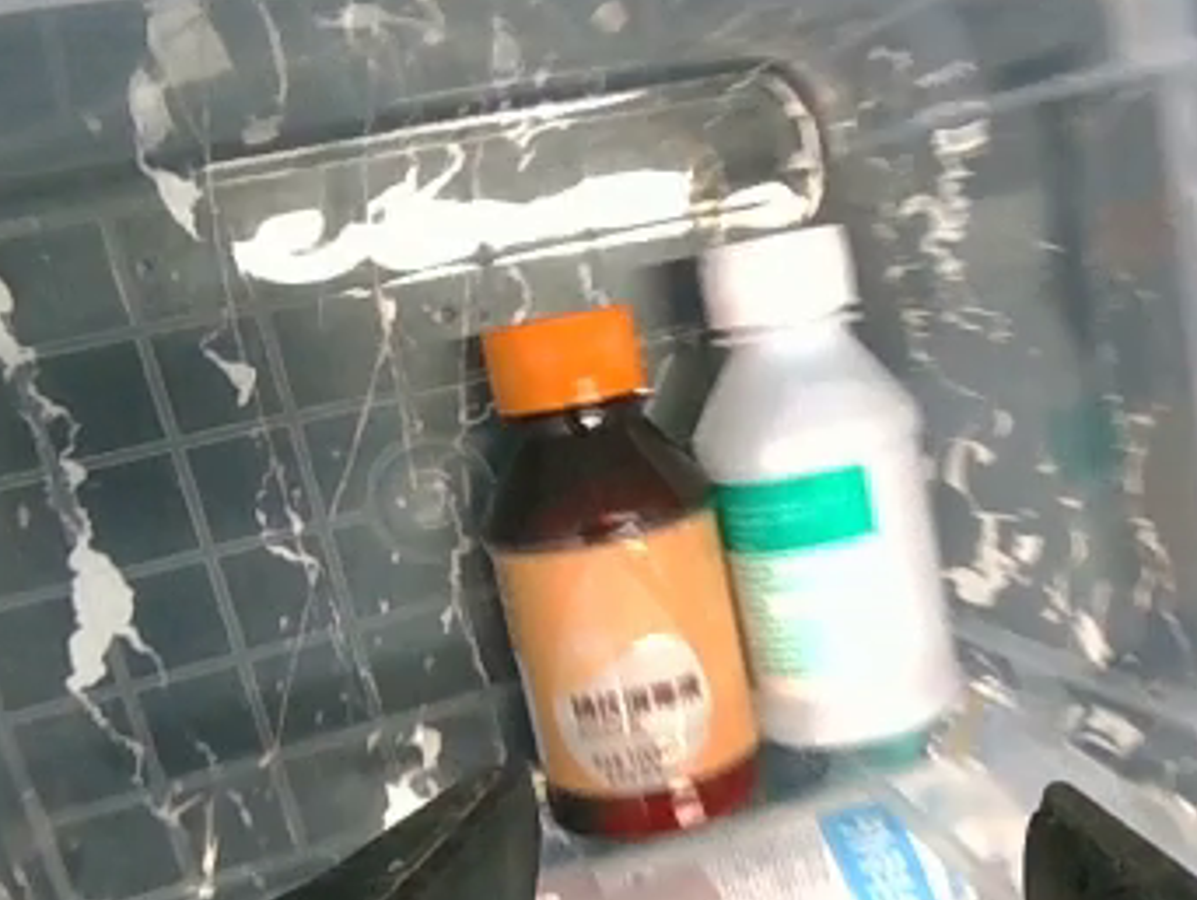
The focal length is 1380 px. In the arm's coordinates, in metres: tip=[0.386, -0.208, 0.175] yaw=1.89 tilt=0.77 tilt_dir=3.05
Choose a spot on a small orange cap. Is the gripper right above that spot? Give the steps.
Small orange cap: pixel (572, 358)
Where the gripper would land: (561, 628)
Gap right in the image ≈ 0.003 m
Gap up in the image ≈ 0.048 m
Image right, in the arm's axes = (cos(yaw), sin(yaw)) = (cos(1.89), sin(1.89)) = (-0.314, 0.949)
Image up, in the arm's axes = (-sin(yaw), cos(yaw)) = (-0.949, -0.314)
Move = gap right × image right + gap up × image up = 0.003 × (-0.314, 0.949) + 0.048 × (-0.949, -0.314) = (-0.046, -0.012) m
New position = tip + move = (0.386, -0.208) + (-0.046, -0.012) = (0.340, -0.220) m
Length of the move = √((-0.046)² + (-0.012)²) = 0.048 m
Lined up (within 0.02 m)? 0.048 ≥ 0.02, so no
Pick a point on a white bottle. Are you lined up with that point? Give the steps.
White bottle: pixel (810, 435)
Where the gripper would land: (561, 628)
Gap right in the image ≈ 0.046 m
Gap up in the image ≈ 0.035 m
Image right, in the arm's axes = (cos(yaw), sin(yaw)) = (cos(1.89), sin(1.89)) = (-0.314, 0.949)
Image up, in the arm's axes = (-sin(yaw), cos(yaw)) = (-0.949, -0.314)
Move = gap right × image right + gap up × image up = 0.046 × (-0.314, 0.949) + 0.035 × (-0.949, -0.314) = (-0.048, 0.033) m
New position = tip + move = (0.386, -0.208) + (-0.048, 0.033) = (0.338, -0.175) m
Length of the move = √((-0.048)² + 0.033²) = 0.058 m
Lined up (within 0.02 m)? 0.058 ≥ 0.02, so no
